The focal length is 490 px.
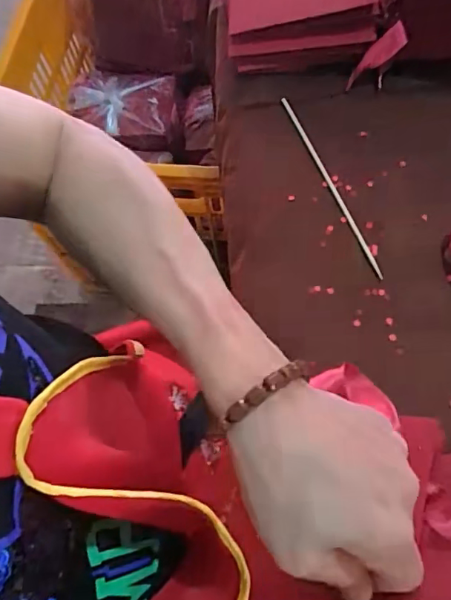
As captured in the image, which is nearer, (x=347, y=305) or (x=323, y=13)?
(x=347, y=305)

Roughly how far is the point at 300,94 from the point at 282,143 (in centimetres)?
5.7

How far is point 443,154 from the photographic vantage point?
0.414m

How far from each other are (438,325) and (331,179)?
151mm

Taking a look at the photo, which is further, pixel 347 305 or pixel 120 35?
pixel 120 35

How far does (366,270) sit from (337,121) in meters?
0.150

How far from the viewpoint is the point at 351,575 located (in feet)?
0.706

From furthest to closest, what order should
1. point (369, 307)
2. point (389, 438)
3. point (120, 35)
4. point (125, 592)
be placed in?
point (120, 35), point (369, 307), point (125, 592), point (389, 438)

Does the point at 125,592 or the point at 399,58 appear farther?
the point at 399,58

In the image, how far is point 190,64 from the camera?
79.9 centimetres

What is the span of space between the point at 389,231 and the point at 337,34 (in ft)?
0.644

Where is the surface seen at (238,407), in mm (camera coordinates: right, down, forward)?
(6, 43, 203)

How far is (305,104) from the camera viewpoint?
441 mm

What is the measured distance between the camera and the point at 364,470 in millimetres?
204

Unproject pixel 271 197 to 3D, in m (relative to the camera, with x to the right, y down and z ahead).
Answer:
(0.040, -0.088, 0.408)

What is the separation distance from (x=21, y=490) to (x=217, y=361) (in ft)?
0.277

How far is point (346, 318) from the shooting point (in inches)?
14.50

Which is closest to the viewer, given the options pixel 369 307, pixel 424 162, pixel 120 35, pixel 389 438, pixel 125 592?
pixel 389 438

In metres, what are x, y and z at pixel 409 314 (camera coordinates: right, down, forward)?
(0.143, 0.011, 0.368)

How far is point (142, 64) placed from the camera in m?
0.839

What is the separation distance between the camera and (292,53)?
0.441 meters

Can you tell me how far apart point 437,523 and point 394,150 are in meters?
0.305

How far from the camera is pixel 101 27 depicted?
81.4 centimetres
